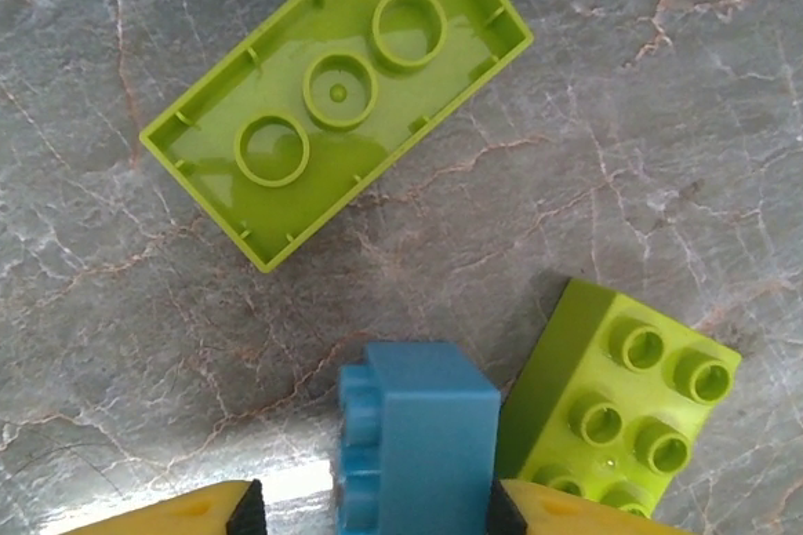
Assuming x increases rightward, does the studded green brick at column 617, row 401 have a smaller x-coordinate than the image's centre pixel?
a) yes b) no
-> b
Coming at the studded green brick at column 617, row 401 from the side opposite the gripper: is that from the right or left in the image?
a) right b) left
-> a
